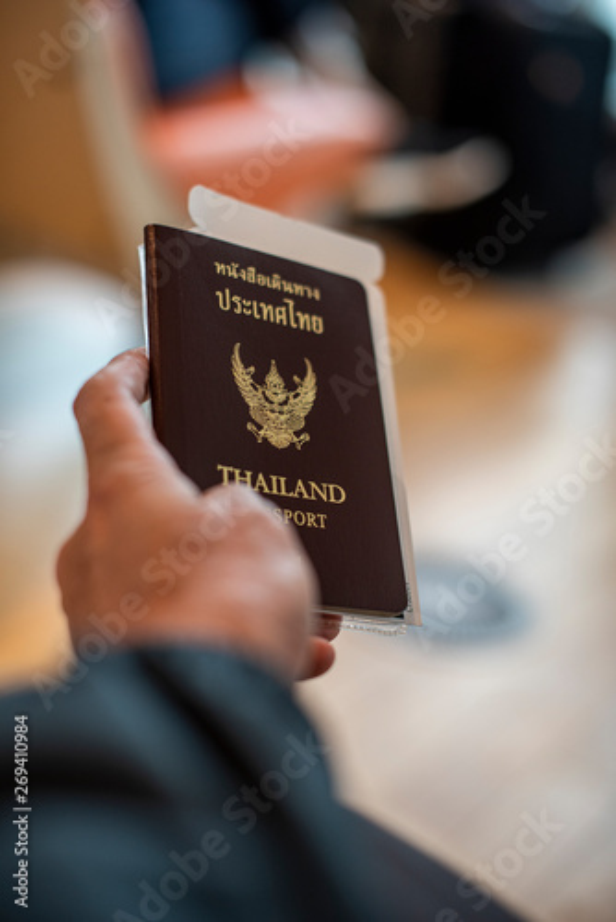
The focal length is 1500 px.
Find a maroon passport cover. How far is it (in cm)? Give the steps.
Position in the image: (279, 402)
Edges: (176, 229), (401, 613)
Span in the image = sqrt((401 - 176)^2 + (613 - 229)^2) = 445 px
Real span: about 14.7 cm
Depth = focal length * real span / span in the image = 1500 * 14.7 / 445 = 49.6 cm
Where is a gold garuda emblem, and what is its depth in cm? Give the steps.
Position in the image: (275, 402)
Edges: (233, 351), (307, 441)
Span in the image = sqrt((307 - 233)^2 + (441 - 351)^2) = 117 px
Real span: about 3.9 cm
Depth = focal length * real span / span in the image = 1500 * 3.9 / 117 = 50.0 cm
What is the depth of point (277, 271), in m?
0.517
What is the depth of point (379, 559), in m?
0.502
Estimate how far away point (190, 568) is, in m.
0.410
